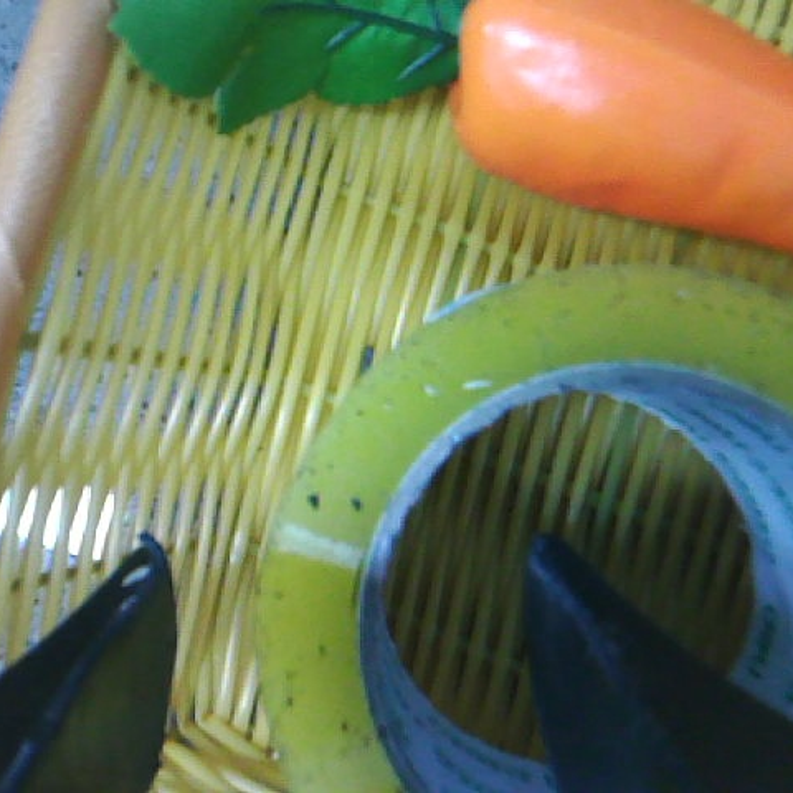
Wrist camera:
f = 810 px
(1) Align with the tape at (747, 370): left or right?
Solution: right
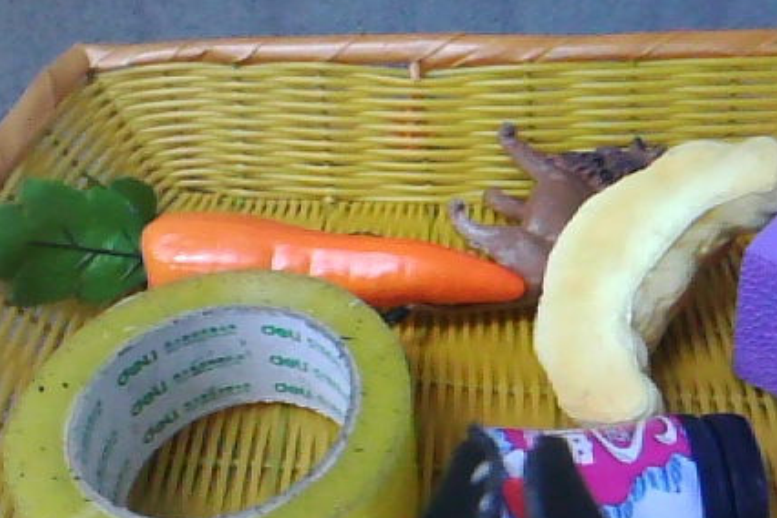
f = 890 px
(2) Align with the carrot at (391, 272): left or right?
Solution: left
